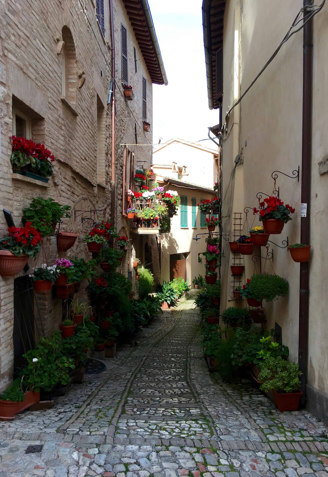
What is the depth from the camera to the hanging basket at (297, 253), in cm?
420.7
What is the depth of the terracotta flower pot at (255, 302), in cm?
584.4
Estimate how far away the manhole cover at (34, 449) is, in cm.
331.2
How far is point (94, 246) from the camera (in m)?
7.74
